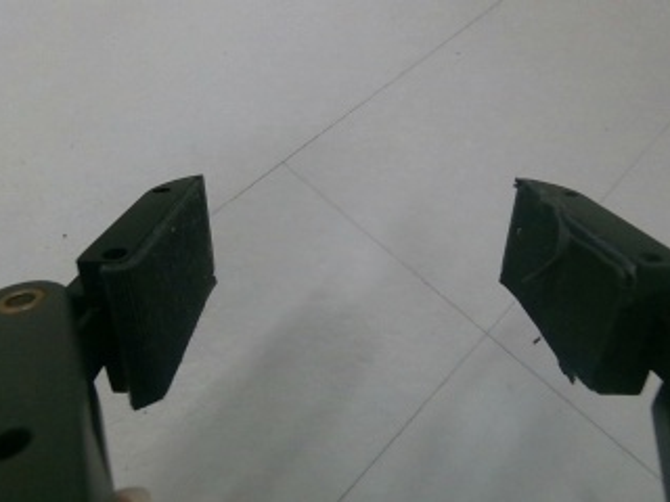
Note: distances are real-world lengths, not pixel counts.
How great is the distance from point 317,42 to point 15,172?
0.133 meters

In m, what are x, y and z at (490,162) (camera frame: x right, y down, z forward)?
(0.058, -0.033, 0.169)

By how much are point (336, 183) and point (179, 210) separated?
8.3cm

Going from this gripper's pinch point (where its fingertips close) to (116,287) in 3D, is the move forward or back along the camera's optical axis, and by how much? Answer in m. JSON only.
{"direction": "back", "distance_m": 0.035}

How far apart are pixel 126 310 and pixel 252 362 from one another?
0.210 ft

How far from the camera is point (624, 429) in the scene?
0.124 meters

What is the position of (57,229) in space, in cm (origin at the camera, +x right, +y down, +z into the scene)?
(-9.6, -0.8, 15.5)

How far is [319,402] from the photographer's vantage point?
128 millimetres

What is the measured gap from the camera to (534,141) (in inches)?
6.82

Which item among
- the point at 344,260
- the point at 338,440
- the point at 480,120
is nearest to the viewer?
the point at 338,440

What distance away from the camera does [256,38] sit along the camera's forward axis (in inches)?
8.01

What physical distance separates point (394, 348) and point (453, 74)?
12.1 centimetres

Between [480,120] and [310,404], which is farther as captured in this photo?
[480,120]

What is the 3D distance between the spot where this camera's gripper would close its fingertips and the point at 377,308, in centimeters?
4.2

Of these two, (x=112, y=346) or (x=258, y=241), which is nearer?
(x=112, y=346)

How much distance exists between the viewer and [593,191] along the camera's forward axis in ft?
0.530

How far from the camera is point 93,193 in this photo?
16.3 centimetres

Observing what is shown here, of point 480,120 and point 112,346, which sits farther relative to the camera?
point 480,120

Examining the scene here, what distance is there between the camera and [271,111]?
7.17 inches

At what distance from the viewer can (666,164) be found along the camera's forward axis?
6.60 inches

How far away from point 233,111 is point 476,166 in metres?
0.097

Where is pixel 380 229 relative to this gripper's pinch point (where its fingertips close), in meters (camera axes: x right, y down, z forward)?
(0.012, -0.003, 0.048)

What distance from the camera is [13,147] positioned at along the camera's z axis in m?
0.173

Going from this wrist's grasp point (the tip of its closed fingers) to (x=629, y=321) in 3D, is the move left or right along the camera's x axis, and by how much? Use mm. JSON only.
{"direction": "right", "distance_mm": 46}

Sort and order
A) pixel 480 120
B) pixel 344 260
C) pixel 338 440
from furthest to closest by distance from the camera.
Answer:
pixel 480 120 > pixel 344 260 > pixel 338 440

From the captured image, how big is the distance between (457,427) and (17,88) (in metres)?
0.214

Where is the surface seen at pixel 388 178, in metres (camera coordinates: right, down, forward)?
(0.019, -0.026, 0.166)
